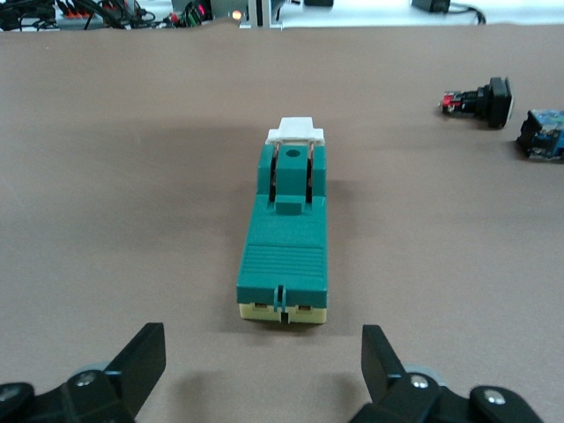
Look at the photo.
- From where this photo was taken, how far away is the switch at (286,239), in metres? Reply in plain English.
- The switch at (286,239) appears at a camera distance of 0.180 metres.
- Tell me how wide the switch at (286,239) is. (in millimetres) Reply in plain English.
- The estimated width of the switch at (286,239) is 42 millimetres.
